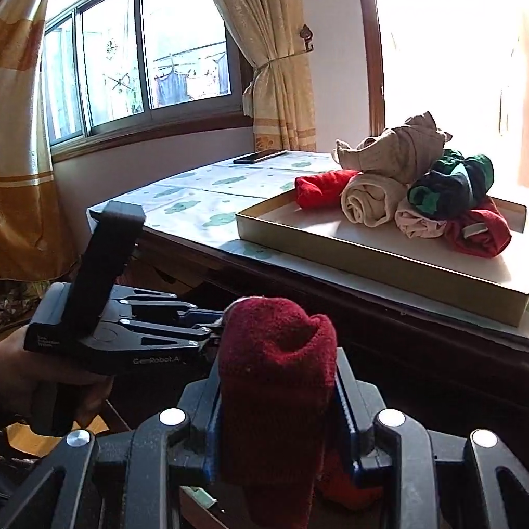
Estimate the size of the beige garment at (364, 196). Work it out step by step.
True size ≈ 6.2 cm
Edges: (345, 187), (395, 212)
Size in the image = √((395 − 345)² + (212 − 187)²) = 56 px
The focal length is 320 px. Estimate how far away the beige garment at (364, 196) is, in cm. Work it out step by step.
Depth = focal length × true size / size in the image = 320 × 6.2 / 56 = 35.4 cm
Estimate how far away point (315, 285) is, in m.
0.272
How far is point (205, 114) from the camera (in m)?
1.320
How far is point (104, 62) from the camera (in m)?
1.454
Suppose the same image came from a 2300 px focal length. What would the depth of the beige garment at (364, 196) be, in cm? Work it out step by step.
Depth = focal length × true size / size in the image = 2300 × 6.2 / 56 = 254.6 cm
